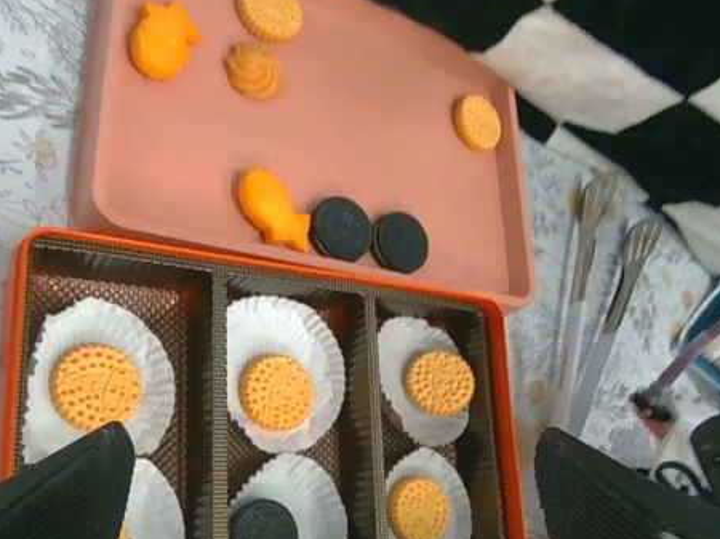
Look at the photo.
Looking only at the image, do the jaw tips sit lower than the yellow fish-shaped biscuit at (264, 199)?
Yep
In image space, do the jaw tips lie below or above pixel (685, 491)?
Above
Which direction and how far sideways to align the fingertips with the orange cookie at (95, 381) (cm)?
13.5 cm to the left
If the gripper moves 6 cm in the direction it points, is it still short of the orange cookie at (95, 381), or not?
Yep
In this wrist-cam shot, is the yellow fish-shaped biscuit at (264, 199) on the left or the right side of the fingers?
Left
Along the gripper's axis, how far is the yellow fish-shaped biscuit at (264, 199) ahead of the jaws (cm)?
27.0 cm
